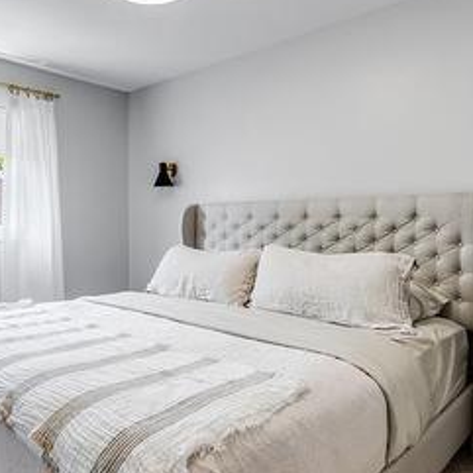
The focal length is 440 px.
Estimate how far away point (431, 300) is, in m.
2.217
